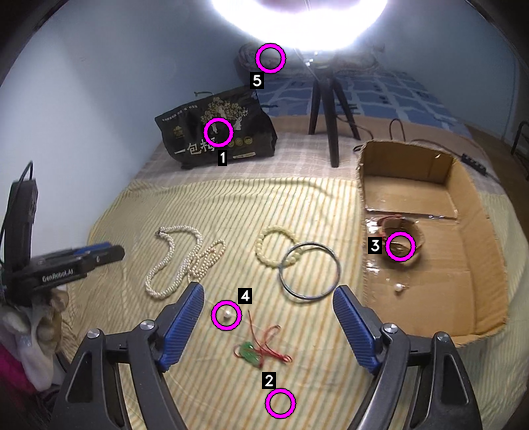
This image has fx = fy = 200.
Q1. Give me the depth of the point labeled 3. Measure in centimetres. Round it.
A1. 18 cm.

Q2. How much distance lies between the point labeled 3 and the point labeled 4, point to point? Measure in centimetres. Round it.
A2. 21 cm.

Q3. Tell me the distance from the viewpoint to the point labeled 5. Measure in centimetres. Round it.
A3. 77 cm.

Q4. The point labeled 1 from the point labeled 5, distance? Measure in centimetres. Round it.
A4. 80 cm.

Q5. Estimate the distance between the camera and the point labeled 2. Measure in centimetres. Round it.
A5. 15 cm.

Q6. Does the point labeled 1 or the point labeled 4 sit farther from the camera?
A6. The point labeled 1.

